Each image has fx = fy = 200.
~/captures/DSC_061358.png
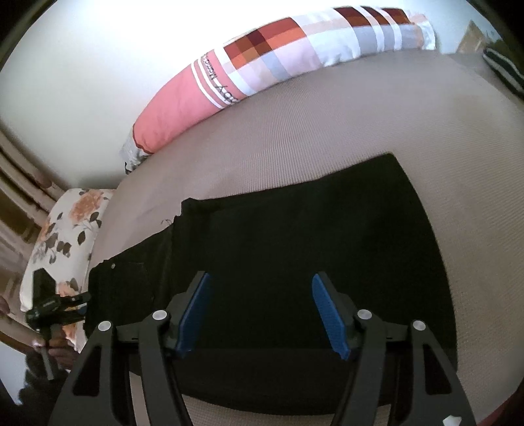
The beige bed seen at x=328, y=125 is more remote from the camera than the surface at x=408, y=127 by 6.5 centimetres.
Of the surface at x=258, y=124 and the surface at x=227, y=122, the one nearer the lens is the surface at x=258, y=124.
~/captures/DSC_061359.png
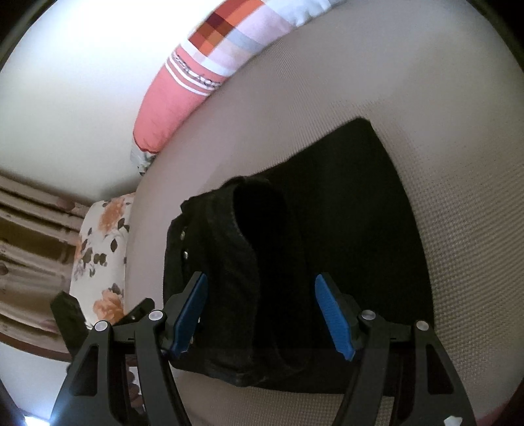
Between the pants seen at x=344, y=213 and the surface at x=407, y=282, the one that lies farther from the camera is the pants seen at x=344, y=213.
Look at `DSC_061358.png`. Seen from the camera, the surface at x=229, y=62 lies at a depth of 33.2 centimetres.
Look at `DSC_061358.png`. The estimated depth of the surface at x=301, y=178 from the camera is 21.7 centimetres.
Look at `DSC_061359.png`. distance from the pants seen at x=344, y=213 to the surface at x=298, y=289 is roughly 6.8 centimetres
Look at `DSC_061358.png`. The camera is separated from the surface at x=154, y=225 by 32.9 centimetres.
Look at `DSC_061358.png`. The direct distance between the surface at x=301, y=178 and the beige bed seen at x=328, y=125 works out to 10.0 centimetres.
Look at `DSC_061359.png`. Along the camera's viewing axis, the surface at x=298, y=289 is 14.8 centimetres out.
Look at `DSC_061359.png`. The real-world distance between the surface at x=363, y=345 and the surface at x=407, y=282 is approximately 6.7 centimetres.
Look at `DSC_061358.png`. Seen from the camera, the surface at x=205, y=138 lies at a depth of 40.5 centimetres.
